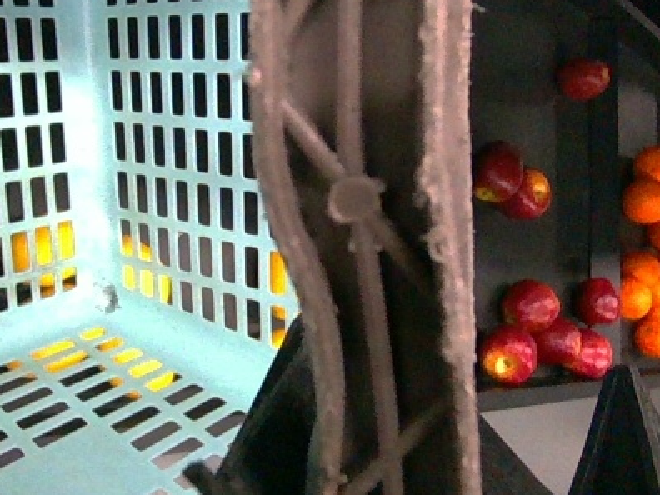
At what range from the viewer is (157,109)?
306 millimetres

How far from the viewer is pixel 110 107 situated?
0.326 m

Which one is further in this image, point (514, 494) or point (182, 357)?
point (182, 357)

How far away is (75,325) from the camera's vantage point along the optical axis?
0.339 m

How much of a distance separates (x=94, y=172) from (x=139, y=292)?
0.222ft

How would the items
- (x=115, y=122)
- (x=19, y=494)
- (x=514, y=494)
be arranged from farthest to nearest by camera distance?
(x=115, y=122)
(x=19, y=494)
(x=514, y=494)

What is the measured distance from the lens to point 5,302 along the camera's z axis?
12.68 inches

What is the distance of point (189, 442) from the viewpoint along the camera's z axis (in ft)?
0.895

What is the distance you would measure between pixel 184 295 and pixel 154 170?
64 mm

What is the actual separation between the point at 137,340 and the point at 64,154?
0.103 metres

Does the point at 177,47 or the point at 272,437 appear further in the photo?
the point at 177,47

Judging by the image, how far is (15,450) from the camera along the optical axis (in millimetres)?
260

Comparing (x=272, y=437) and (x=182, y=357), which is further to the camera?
(x=182, y=357)

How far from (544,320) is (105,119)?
30.23 inches

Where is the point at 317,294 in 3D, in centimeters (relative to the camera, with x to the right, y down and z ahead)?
(-0.1, 0.5, 7.4)

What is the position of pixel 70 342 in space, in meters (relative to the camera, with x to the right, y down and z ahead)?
(-0.131, 0.048, 0.331)

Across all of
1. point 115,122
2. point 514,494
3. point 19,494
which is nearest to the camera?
point 514,494

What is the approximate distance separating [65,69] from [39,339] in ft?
0.447

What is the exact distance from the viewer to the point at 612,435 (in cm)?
30.0

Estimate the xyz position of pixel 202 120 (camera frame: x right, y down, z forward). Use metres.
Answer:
(-0.057, -0.056, 0.289)

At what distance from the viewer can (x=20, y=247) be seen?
1.056 feet

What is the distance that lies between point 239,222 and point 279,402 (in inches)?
8.43

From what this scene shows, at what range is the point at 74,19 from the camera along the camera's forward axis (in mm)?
314
